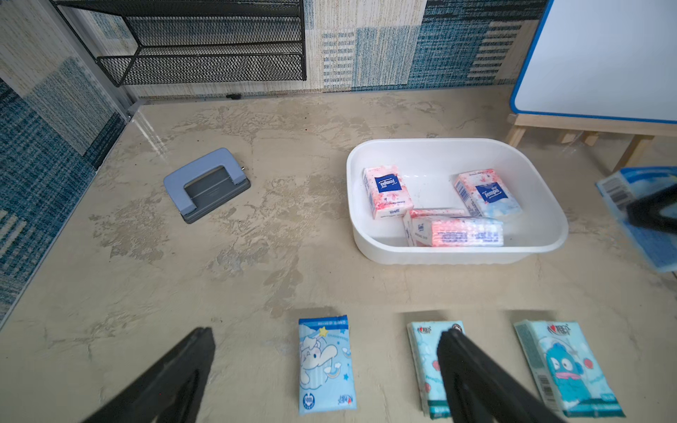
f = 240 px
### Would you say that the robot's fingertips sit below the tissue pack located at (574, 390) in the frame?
No.

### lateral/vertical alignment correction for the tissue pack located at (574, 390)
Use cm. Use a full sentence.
For the TCP to aim directly at the tissue pack located at (574, 390), the required in-plane correction is 21.6 cm to the right and 14.1 cm down.

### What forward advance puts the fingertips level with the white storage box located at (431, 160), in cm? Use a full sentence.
For the fingertips to be even with the white storage box located at (431, 160), the arm must advance 28.0 cm.

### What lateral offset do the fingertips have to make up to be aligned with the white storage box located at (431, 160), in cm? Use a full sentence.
The lateral shift required before the jaws line up with the white storage box located at (431, 160) is 15.4 cm to the right.

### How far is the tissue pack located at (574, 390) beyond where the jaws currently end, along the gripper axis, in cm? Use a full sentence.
To be level with the tissue pack located at (574, 390), the gripper must still advance 5.4 cm.

